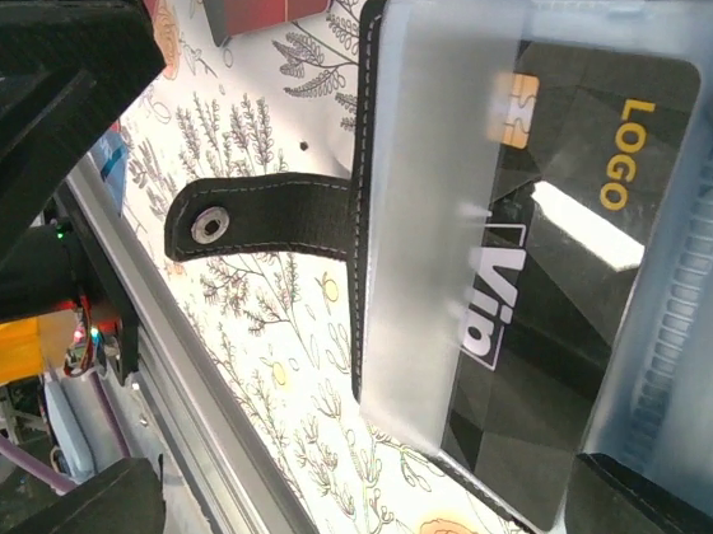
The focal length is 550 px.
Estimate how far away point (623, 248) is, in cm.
8.0
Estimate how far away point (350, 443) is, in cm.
17.3
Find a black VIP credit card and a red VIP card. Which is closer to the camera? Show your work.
Black VIP credit card: pixel (593, 104), depth ~ 7.7 cm
Red VIP card: pixel (246, 6), depth ~ 16.1 cm
Depths: 7.7 < 16.1
Closer to the camera: black VIP credit card
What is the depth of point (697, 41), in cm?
6.7
